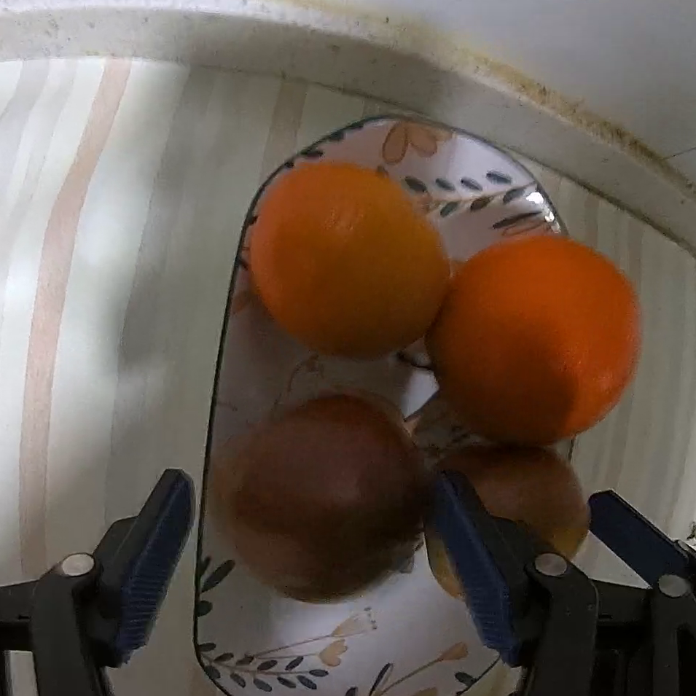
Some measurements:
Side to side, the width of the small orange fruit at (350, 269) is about 5.3 cm.
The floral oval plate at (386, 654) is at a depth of 18.1 cm.
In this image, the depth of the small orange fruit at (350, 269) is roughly 11.9 cm.
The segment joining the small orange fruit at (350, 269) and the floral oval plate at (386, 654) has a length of 18.0 cm.
